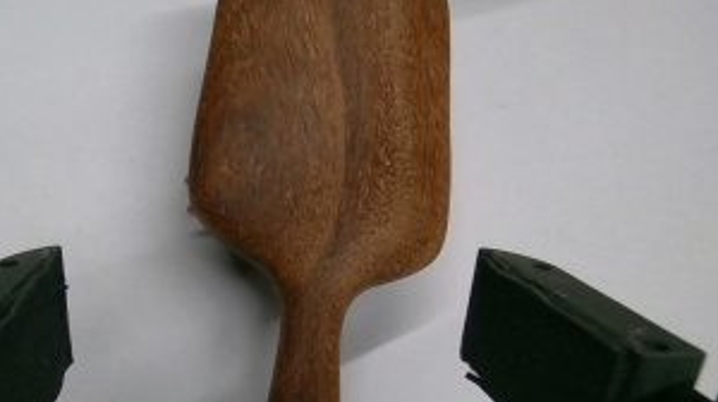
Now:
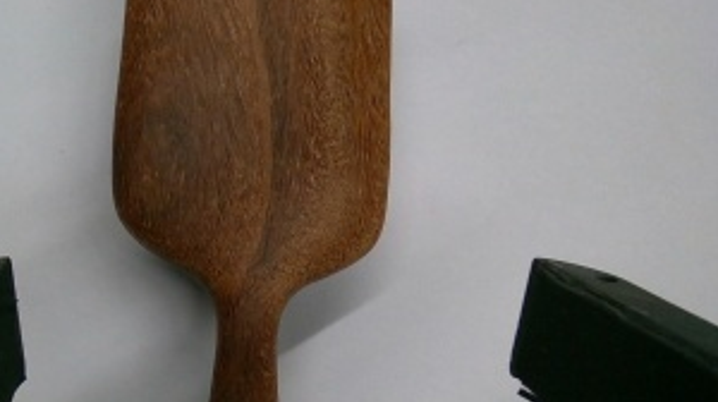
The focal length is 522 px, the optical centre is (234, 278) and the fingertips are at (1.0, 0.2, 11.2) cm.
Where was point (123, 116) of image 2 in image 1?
[205, 115]
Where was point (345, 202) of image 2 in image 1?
[412, 208]
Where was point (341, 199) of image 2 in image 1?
[408, 206]
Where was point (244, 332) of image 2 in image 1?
[311, 322]
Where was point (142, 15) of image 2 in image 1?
[229, 34]
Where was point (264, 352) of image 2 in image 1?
[330, 345]
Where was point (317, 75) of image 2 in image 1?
[386, 95]
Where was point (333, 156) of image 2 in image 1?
[401, 166]
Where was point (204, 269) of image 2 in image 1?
[274, 257]
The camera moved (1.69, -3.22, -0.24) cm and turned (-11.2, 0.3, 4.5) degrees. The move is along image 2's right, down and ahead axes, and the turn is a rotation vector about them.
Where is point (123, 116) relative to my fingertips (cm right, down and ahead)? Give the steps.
Match in image 1: (205, 115)
Lens distortion: small
Without the rotation = (205, 115) rotated by (11.2, -0.3, -4.5) degrees = (182, -3)
Shift in y = -3 - 116 = -119 px
Pixels from centre = -3 - 278 = -281 px
Depth = (focal length * move down - pixels from centre * move ahead) / shift = (522 * (-3.22) - (-281) * (-0.24)) / (-119) = (-1680.84 - 67.44) / (-119) = -1748.28 / (-119) = 14.7 cm
Right of the camera = (x - centre x) * depth / focal length = (123 - 234) * 14.7 / 522 = -3.1 cm
Down from the camera = (y - centre y) * depth / focal length = (116 - 278) * 14.7 / 522 = -4.6 cm
From the fingertips = (right, down, depth) - fingertips = (-3.1, -4.6, 14.7) - (1.0, 0.2, 11.2) = (-4.1, -4.8, 3.5) cm
Is that point where the fingertips would close? no
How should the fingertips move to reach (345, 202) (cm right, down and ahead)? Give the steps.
Match in image 1: (412, 208)
Lens distortion: small
Without the rotation = (412, 208) rotated by (11.2, -0.3, -4.5) degrees = (407, 86)
Shift in y = 86 - 202 = -116 px
Pixels from centre = 86 - 278 = -192 px
Depth = (focal length * move down - pixels from centre * move ahead) / shift = (522 * (-3.22) - (-192) * (-0.24)) / (-116) = (-1680.84 - 46.08) / (-116) = -1726.92 / (-116) = 14.9 cm
Right of the camera = (x - centre x) * depth / focal length = (345 - 234) * 14.9 / 522 = 3.2 cm
Down from the camera = (y - centre y) * depth / focal length = (202 - 278) * 14.9 / 522 = -2.2 cm
From the fingertips = (right, down, depth) - fingertips = (3.2, -2.2, 14.9) - (1.0, 0.2, 11.2) = (2.2, -2.4, 3.7) cm
Is that point where the fingertips would close? no
